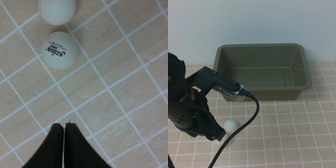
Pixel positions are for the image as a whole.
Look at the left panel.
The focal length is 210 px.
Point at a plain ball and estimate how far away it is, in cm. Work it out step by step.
Location: (57, 11)
Opposite edges: (39, 12), (74, 12)
Size in the image = 74 - 39 = 35 px
Physical size ~ 3.5 cm
Depth = focal length * physical size / size in the image = 210 * 3.5 / 35 = 21.0 cm
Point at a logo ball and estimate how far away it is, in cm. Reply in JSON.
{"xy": [59, 51], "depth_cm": 20.6}
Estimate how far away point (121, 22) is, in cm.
23.5
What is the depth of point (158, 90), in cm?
24.5
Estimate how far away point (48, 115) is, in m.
0.258
